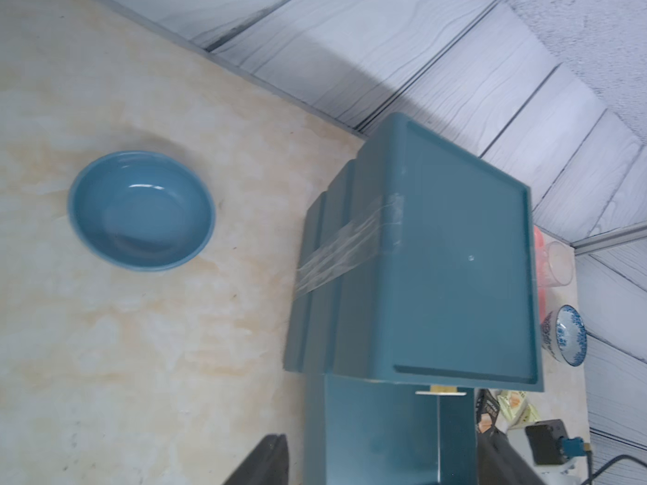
[request] The gripper needs to line up with the blue bowl seen at [141, 210]; what side-to-side move does that take in cm? Round it. Answer in JSON. Use signs: + is right.
[reply] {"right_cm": -24}
[request] Measured only along the gripper's pointing direction, how far away from the fingertips is the blue bowl seen at [141, 210] in cm? Round it. Answer in JSON.
[reply] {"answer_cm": 26}
